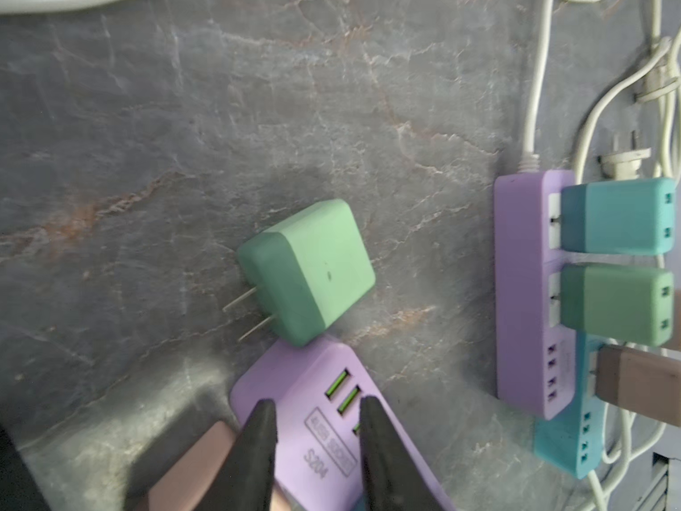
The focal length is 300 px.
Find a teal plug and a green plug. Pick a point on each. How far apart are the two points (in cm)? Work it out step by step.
Teal plug: at (617, 217), depth ≈ 17.8 cm
Green plug: at (305, 263), depth ≈ 11.3 cm
Difference across the image ≈ 18.4 cm
Depth difference = 17.8 − 11.3 = 6.5 cm
Straight-line distance = √(difference across the image² + depth difference²) = √(18.4² + 6.5²) = 19.5 cm
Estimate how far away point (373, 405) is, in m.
0.087
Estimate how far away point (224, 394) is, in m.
0.128
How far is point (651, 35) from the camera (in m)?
0.362
